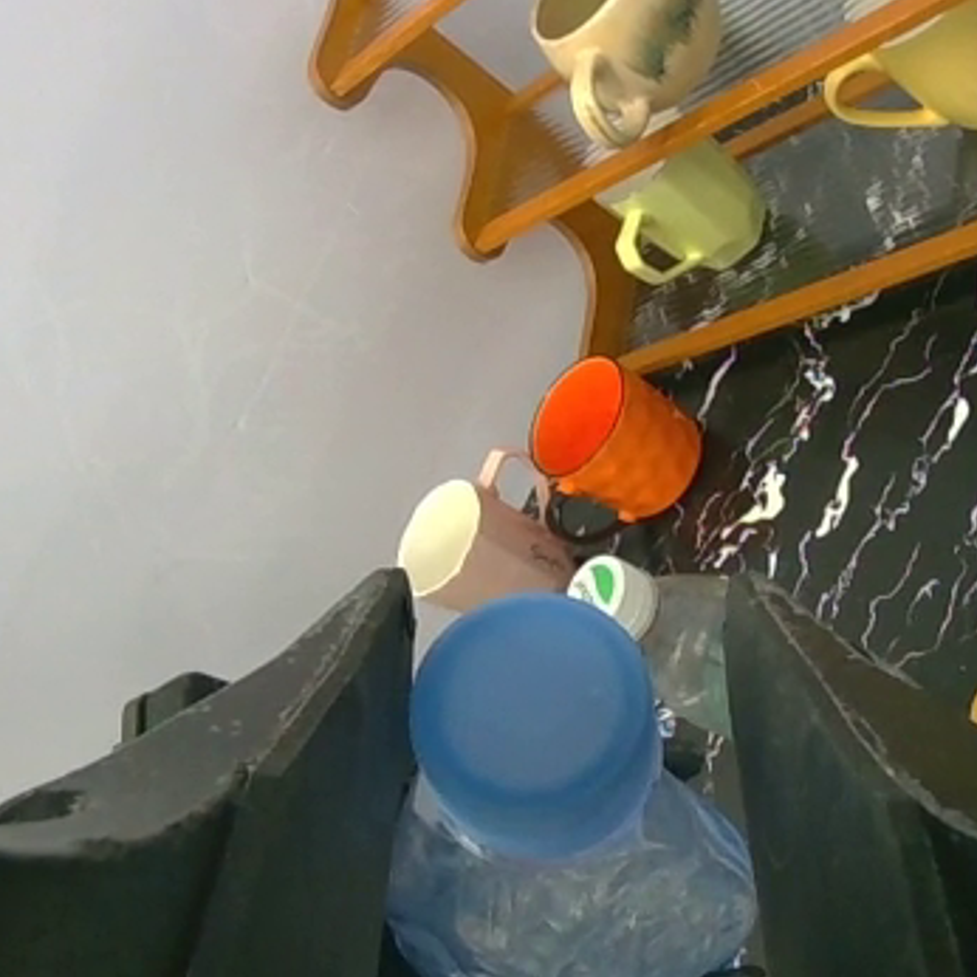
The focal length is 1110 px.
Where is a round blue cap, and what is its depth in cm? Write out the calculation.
Location: (532, 696)
Edge pixels: (512, 596), (556, 858)
Size in pixels = √((556 − 512)² + (858 − 596)²) = 266 px
Real size ≈ 3.5 cm
Distance from the camera = focal length × real size / size in pixels = 1110 × 3.5 / 266 = 14.6 cm
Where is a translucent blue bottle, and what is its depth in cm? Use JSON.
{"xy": [532, 904], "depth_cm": 19.3}
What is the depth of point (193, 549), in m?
0.794
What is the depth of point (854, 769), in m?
0.081
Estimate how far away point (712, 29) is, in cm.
63.9
